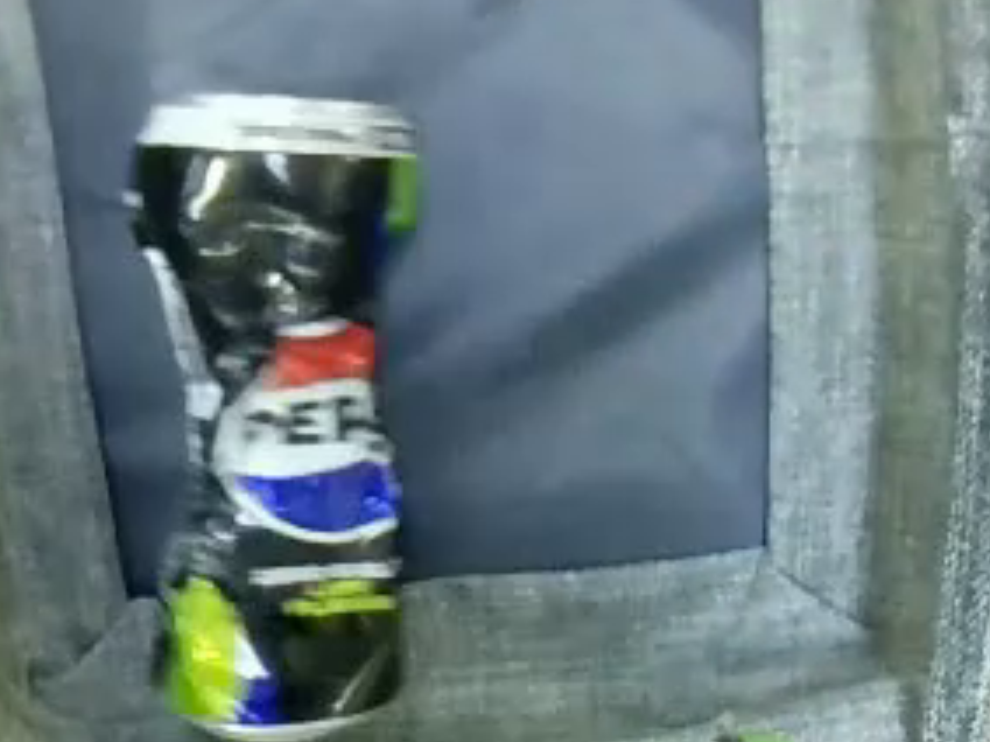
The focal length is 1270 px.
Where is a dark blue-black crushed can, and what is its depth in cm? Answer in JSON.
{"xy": [274, 421], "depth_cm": 25.5}
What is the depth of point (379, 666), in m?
0.272
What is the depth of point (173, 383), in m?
0.294
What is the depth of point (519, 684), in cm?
30.1
